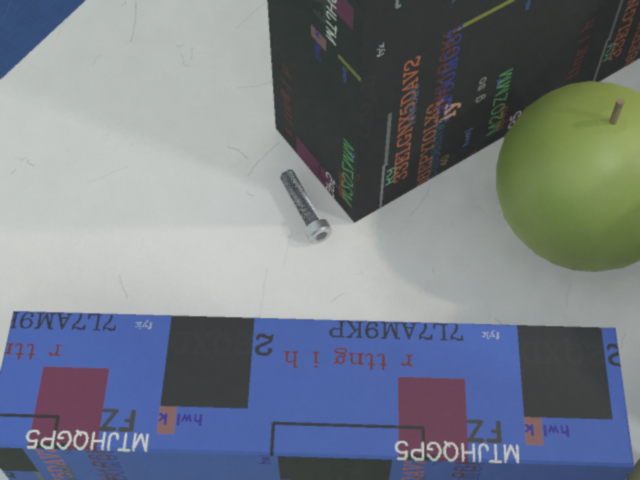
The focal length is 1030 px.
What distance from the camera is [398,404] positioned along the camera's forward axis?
0.298m

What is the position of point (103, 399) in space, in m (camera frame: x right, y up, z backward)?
(-0.063, -0.047, -0.300)

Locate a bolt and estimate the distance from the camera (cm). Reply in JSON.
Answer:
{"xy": [306, 208], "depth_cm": 37.3}

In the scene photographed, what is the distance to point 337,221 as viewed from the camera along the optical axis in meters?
0.378

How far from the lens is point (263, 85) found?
16.27 inches

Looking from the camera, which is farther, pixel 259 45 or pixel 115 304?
pixel 259 45

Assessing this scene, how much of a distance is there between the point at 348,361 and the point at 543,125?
0.331 feet

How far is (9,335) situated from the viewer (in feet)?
1.020

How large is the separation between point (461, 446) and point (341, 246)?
0.104 m

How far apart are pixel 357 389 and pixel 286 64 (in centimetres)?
12.1

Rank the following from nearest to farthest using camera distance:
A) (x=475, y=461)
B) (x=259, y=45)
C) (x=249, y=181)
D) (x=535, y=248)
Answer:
(x=475, y=461), (x=535, y=248), (x=249, y=181), (x=259, y=45)

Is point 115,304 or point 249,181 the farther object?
point 249,181

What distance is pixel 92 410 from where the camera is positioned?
298 mm

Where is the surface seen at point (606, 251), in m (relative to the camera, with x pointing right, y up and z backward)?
(0.092, -0.004, -0.331)

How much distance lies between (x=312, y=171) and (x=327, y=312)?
2.35 inches

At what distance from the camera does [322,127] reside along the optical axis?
0.357 meters

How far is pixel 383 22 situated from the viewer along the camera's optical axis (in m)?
0.295

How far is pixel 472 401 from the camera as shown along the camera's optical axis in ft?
0.980
